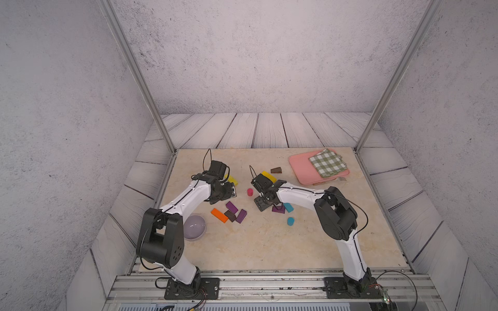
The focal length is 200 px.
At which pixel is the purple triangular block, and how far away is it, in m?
(230, 206), 0.973 m
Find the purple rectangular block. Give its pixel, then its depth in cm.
(242, 215), 93.6 cm
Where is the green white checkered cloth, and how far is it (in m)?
(328, 163), 1.139 m
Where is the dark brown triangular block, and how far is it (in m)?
(278, 170), 1.123 m
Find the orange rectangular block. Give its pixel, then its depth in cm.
(215, 212), 96.0 cm
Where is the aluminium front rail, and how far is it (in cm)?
(404, 289), 75.5 cm
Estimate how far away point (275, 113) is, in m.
1.087
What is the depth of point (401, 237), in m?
0.910
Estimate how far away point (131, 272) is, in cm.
81.1
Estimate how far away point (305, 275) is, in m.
0.802
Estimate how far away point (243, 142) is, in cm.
123.5
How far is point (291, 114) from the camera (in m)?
1.092
